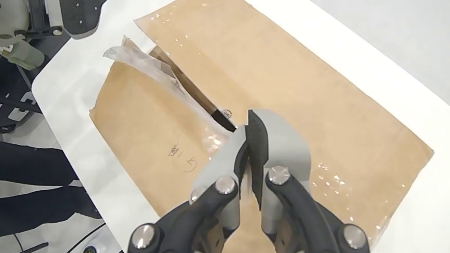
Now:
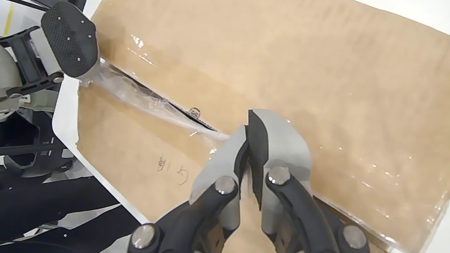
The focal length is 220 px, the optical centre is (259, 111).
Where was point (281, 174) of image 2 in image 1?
moved
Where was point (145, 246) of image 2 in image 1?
on the gripper
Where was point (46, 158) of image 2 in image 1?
out of view
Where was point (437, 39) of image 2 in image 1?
[396, 122]
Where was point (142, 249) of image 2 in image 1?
on the gripper
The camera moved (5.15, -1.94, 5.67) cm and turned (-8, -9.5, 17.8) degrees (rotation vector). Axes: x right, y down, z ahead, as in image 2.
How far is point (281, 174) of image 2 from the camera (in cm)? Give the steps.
In image 1: it moved, so can't triangulate
Depth by eye: about 8.4 cm
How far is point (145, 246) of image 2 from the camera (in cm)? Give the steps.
In image 1: it moves with the camera, so can't triangulate
Depth by eye: about 6.3 cm
